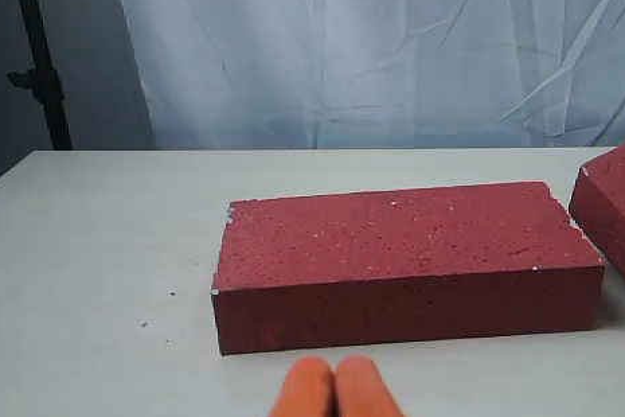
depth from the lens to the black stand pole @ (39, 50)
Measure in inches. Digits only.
29

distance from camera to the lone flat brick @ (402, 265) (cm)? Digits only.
40

